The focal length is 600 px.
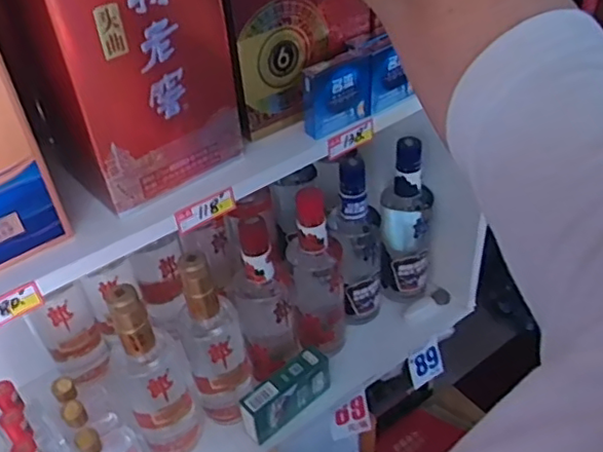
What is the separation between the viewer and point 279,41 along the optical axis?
50.9 centimetres

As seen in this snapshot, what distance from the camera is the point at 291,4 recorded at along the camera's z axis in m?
0.494

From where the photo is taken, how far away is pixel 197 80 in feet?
1.489

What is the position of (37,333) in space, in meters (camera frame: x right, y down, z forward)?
(-0.358, 0.146, 0.800)

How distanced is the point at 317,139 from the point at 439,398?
5.458 feet

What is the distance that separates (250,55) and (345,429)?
552 mm

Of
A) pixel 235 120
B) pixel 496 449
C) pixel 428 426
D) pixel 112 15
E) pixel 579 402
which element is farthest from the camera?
pixel 428 426

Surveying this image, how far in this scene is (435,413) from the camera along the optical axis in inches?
77.58

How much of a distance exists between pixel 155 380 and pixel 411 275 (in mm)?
409

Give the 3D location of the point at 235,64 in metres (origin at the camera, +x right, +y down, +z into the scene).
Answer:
(-0.053, -0.131, 0.482)

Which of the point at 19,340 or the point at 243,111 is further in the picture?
the point at 19,340

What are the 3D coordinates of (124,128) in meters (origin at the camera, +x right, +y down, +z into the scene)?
(-0.129, -0.071, 0.434)

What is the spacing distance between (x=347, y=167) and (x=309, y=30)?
0.247 metres

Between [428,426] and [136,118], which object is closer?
[136,118]

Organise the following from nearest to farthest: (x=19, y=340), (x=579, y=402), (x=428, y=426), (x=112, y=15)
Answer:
1. (x=579, y=402)
2. (x=112, y=15)
3. (x=19, y=340)
4. (x=428, y=426)

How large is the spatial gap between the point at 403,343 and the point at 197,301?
1.187 ft

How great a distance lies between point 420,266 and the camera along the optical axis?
2.861ft

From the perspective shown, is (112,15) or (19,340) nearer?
(112,15)

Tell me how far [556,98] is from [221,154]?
32.8 centimetres

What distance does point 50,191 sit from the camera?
1.398 ft

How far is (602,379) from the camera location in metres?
0.210

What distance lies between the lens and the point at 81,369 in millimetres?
820

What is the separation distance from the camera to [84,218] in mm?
467
